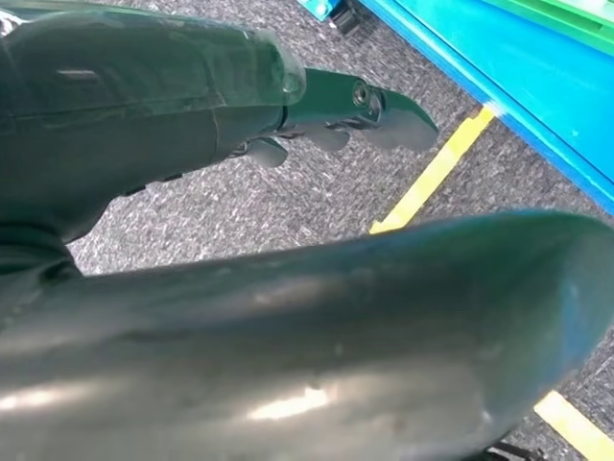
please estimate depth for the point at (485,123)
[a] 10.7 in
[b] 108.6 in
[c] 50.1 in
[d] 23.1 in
[d] 23.1 in

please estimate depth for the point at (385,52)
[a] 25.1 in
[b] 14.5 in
[a] 25.1 in

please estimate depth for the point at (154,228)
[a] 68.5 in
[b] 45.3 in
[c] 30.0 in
[c] 30.0 in

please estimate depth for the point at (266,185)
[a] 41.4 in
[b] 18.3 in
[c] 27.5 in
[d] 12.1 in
[c] 27.5 in

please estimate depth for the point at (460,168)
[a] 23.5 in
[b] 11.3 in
[a] 23.5 in

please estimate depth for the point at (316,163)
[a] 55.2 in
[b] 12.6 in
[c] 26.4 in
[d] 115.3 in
[c] 26.4 in

